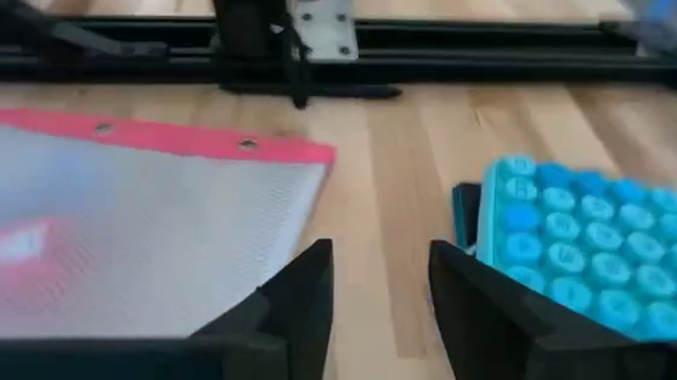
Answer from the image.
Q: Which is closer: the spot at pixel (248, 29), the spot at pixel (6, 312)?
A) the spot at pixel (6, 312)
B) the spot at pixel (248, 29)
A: A
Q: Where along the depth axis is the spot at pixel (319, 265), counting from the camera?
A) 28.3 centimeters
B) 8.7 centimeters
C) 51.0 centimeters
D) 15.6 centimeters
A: B
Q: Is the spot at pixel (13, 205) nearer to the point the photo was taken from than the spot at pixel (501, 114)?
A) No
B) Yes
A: B
